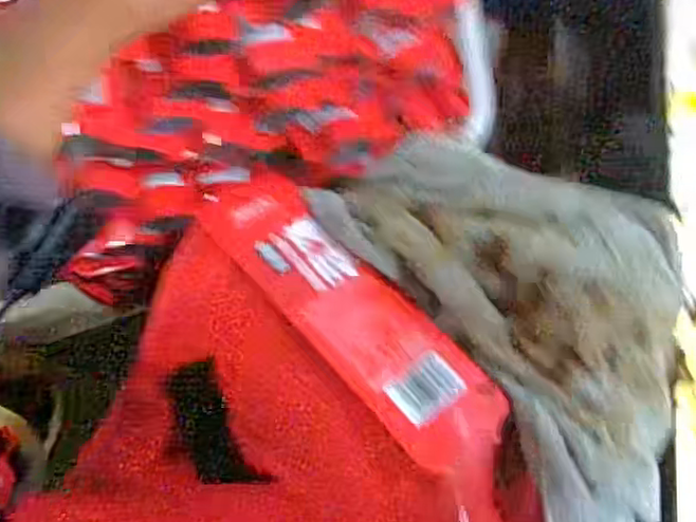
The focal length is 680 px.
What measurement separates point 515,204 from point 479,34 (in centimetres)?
20.0

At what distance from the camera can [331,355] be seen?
1.466ft

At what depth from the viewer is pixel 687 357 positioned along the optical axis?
1.617 ft

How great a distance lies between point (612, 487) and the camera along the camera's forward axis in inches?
17.52

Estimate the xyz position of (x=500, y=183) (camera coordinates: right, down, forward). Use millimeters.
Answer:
(114, -58, 511)

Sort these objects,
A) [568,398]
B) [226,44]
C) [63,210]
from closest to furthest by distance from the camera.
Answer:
[63,210] → [568,398] → [226,44]

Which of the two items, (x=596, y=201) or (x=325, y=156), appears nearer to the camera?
(x=596, y=201)

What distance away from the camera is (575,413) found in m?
0.447

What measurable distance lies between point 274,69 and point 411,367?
25.8 centimetres

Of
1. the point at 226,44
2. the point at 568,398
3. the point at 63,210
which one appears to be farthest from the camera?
the point at 226,44

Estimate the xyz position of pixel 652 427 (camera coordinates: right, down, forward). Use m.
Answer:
(0.207, 0.113, 0.466)

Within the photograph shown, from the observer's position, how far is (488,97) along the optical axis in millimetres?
640

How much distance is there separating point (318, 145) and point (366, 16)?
11.3cm

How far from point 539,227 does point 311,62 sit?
220 mm

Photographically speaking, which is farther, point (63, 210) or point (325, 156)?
point (325, 156)

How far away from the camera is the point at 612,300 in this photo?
458 millimetres

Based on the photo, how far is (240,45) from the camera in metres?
0.527

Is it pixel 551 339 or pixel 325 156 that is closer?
pixel 551 339

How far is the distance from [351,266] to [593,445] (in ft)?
0.657

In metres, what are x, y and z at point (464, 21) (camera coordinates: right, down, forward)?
(0.103, -0.211, 0.604)

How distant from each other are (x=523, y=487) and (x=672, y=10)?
0.367m

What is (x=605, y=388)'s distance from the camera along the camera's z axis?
45.1 centimetres

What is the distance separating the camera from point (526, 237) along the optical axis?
0.485 meters
